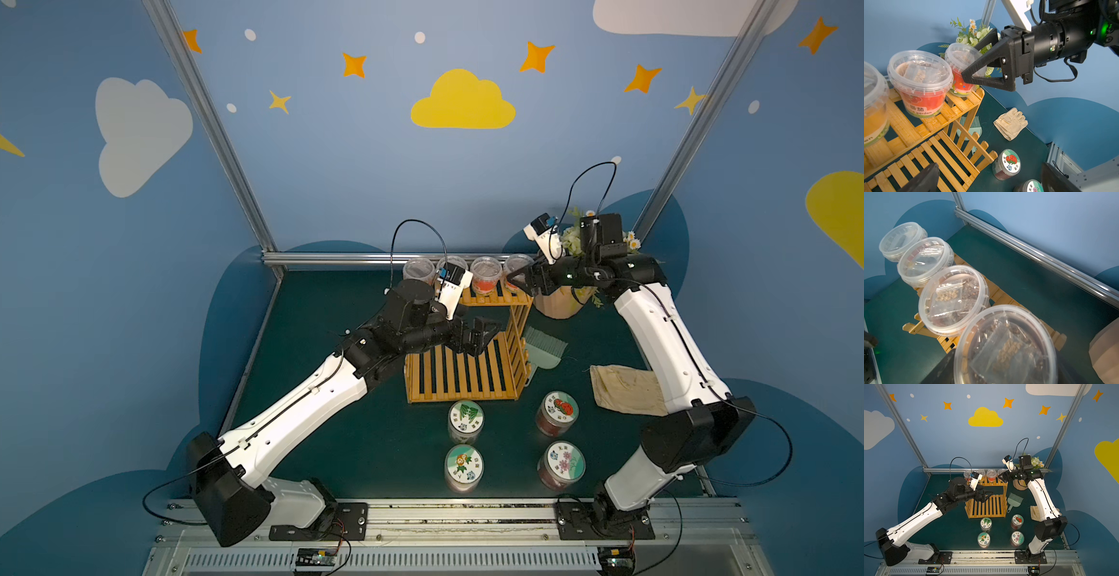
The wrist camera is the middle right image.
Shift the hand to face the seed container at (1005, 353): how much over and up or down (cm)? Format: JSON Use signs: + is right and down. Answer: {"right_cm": 0.4, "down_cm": -1.0}
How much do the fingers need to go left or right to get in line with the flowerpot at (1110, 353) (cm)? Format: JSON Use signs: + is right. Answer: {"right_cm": 23.3}
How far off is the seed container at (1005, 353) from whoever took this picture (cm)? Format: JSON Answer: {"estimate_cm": 8.5}
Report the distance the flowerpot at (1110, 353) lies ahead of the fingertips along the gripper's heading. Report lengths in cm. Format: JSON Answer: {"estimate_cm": 10.0}
